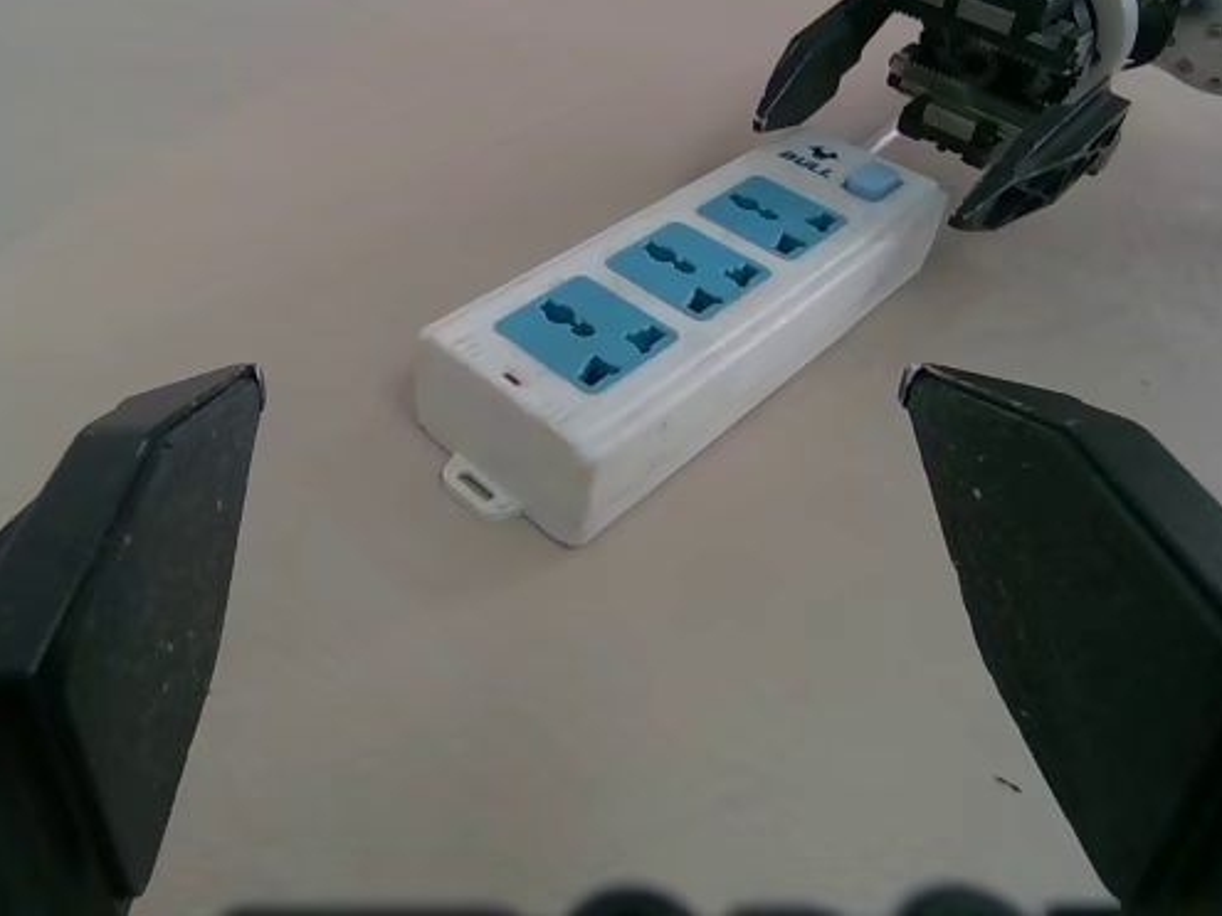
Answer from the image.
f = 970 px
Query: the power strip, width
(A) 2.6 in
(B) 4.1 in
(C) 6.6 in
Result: (A)
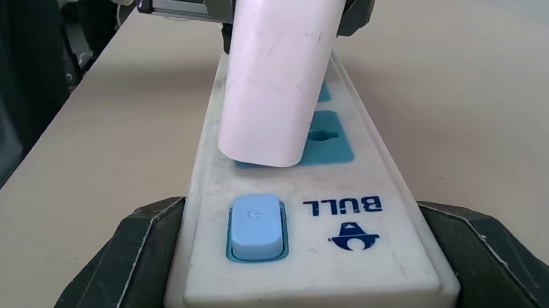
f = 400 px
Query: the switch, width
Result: 0.4 in
